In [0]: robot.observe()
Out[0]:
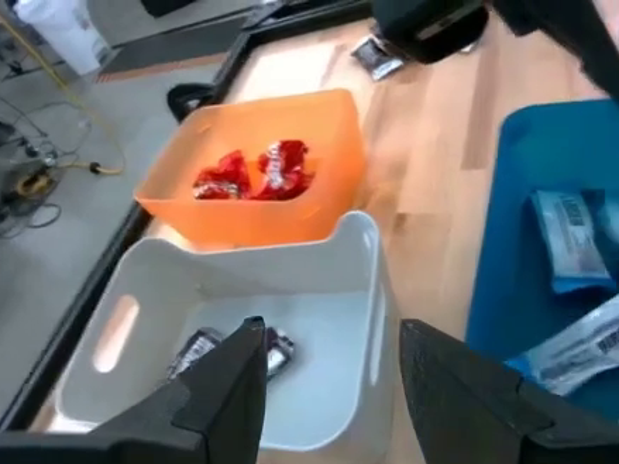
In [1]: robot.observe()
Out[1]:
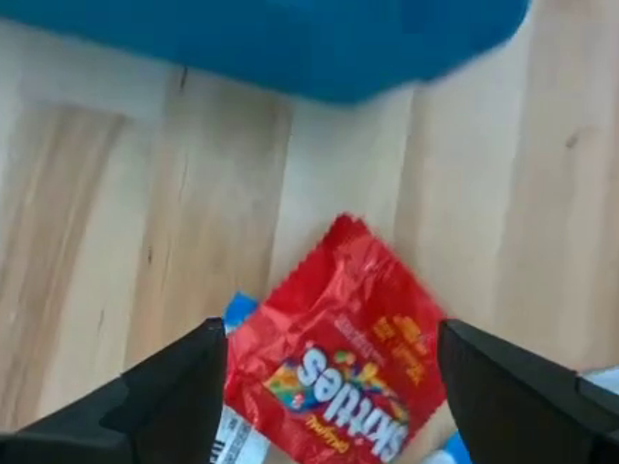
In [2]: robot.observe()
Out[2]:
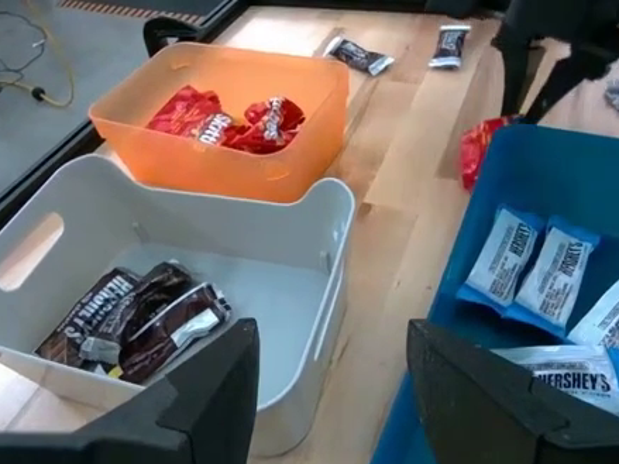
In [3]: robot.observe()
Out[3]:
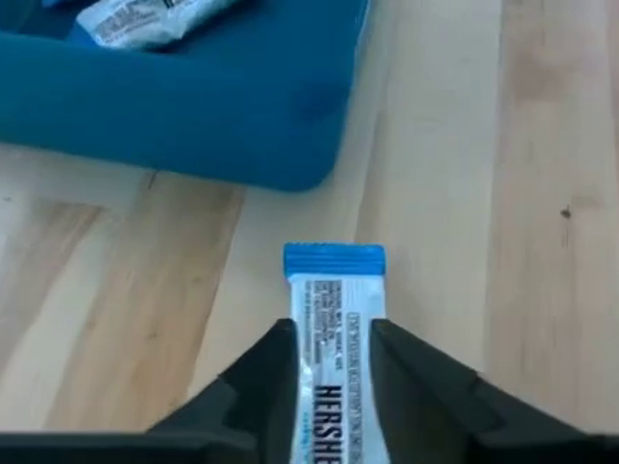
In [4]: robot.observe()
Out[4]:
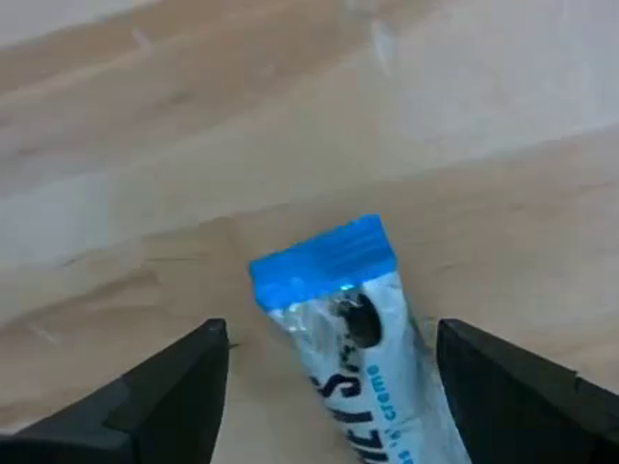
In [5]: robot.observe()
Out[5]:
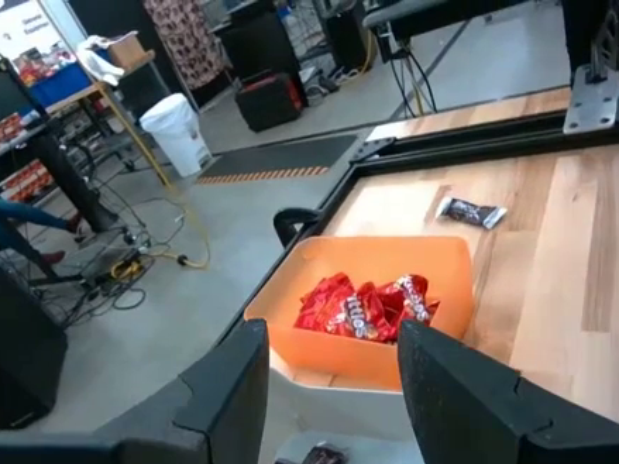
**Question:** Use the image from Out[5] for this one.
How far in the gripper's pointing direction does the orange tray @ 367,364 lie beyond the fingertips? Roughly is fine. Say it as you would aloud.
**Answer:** twenty-one centimetres

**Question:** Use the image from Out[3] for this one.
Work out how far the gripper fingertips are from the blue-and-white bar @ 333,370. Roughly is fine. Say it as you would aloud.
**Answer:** two centimetres

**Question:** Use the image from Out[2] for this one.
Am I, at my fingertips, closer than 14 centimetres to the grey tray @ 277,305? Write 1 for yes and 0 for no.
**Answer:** 0

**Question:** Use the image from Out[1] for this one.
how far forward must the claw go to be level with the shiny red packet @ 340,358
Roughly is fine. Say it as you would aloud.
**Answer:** three centimetres

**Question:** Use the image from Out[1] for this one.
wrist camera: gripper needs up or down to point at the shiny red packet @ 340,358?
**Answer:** down

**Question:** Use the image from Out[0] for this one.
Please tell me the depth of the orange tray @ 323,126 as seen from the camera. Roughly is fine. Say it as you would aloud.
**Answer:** forty-one centimetres

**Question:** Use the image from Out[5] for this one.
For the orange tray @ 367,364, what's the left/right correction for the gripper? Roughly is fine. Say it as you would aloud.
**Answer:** five centimetres to the right

